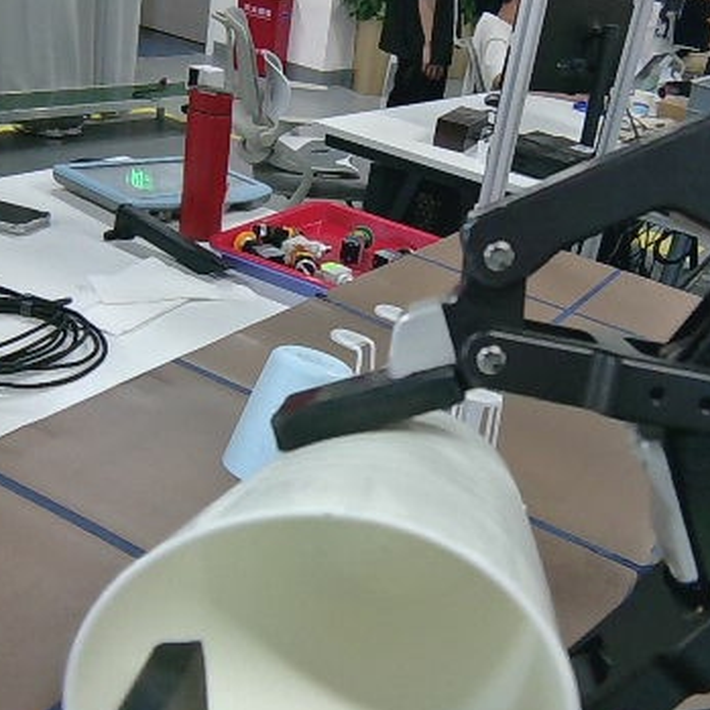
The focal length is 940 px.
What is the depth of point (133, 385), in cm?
84.7
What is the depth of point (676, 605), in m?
0.199
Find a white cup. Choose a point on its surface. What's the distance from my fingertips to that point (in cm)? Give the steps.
Where the fingertips would meet: pixel (503, 659), depth ≈ 16.0 cm
White cup: pixel (365, 601), depth ≈ 18.0 cm
Forward = object depth − fingertip depth = 18.0 − 16.0 = 2.0 cm
Right of the fingertips ≈ -2.5 cm
Down from the fingertips ≈ -0.4 cm
Distance = √(forward² + right² + down²) = √(2.0² + (-2.5)² + (-0.4)²) = 3.2 cm
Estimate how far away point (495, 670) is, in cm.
16.9
